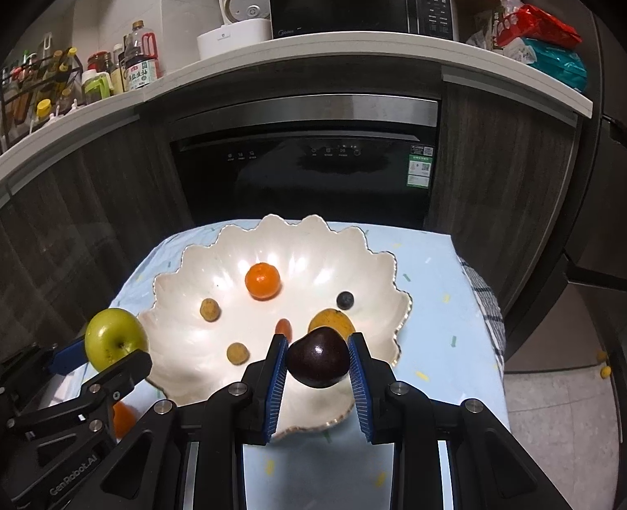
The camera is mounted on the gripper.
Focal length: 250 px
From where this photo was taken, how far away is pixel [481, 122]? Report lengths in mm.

Approximately 331 millimetres

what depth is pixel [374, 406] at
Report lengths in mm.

Approximately 67 millimetres

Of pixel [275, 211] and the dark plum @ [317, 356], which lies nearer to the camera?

The dark plum @ [317, 356]

